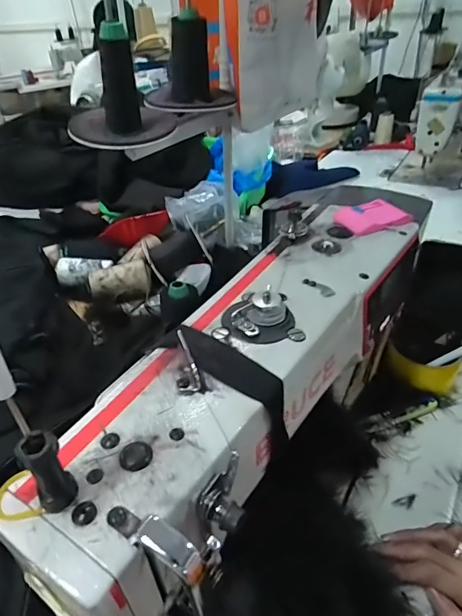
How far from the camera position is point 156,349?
0.28m

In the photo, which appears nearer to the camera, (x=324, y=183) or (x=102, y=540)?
(x=102, y=540)

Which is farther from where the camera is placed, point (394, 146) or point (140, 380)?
point (394, 146)

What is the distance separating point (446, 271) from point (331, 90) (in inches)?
46.96

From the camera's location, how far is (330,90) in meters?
1.44

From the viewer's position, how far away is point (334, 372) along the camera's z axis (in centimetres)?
33.7

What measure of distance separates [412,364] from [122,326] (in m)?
0.39

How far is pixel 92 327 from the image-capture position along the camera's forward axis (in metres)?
0.66

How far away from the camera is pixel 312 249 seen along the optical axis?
0.39 metres

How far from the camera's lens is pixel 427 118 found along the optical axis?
104.5 centimetres

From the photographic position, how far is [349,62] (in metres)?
1.52

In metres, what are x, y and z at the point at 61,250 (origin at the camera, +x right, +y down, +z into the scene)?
(-0.326, -0.111, 0.774)

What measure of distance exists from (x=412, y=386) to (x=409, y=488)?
0.13m

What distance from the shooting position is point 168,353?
0.899 feet

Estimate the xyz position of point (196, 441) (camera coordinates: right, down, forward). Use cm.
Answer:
(-1.9, 7.3, 21.8)

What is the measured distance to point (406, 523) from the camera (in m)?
0.39

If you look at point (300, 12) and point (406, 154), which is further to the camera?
point (406, 154)

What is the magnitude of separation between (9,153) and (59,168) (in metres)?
0.11

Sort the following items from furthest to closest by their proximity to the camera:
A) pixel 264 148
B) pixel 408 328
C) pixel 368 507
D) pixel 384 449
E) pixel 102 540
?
pixel 264 148 > pixel 408 328 > pixel 384 449 > pixel 368 507 > pixel 102 540

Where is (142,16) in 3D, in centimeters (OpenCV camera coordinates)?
(-23.9, -78.5, 111.1)

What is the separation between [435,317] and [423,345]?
0.04m

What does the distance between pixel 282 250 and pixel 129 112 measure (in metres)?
0.25

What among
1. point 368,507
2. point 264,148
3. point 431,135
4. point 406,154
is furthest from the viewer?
point 406,154
